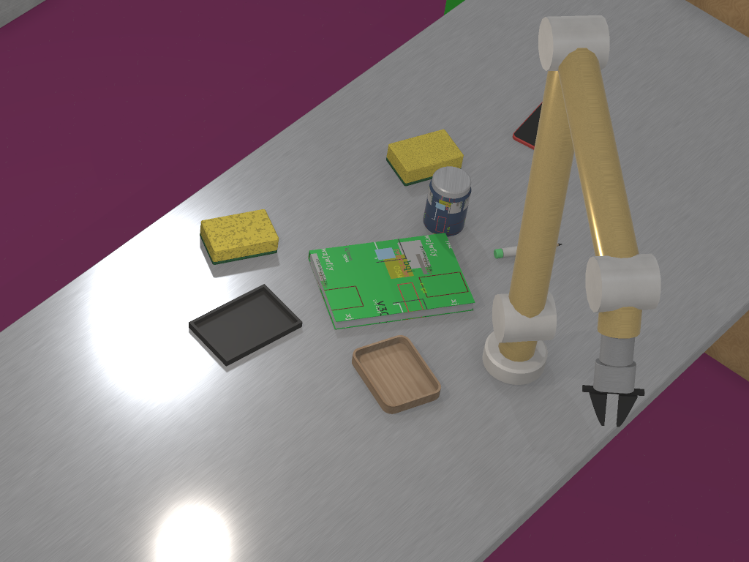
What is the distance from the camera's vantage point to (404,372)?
3.781m

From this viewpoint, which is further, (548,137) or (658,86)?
(658,86)

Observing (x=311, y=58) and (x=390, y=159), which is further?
(x=311, y=58)

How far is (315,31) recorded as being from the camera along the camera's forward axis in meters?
5.555

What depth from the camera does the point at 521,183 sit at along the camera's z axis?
4118 millimetres

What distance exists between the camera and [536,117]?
4228 millimetres

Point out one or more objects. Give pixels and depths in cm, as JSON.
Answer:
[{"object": "sponge", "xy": [423, 156], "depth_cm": 407.9}]

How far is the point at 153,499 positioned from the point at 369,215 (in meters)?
0.714

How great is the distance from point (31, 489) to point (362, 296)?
2.135 ft

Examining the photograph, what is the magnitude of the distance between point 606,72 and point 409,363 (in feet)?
2.745

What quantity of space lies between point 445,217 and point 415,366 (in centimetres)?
30.2

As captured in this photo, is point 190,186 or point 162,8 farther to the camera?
point 162,8

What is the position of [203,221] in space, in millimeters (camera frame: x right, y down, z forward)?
(-280, -98, 3915)

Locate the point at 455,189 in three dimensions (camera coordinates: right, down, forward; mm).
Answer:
(133, -150, 3934)

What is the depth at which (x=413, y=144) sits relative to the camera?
13.444ft

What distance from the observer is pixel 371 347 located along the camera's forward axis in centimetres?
379.6

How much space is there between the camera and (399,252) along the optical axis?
3.942m

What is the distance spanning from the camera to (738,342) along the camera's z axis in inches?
193.42
